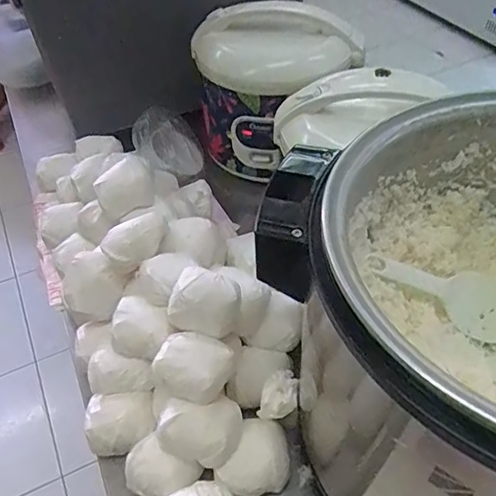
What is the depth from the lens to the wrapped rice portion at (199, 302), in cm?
58.6
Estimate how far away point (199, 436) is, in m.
0.543
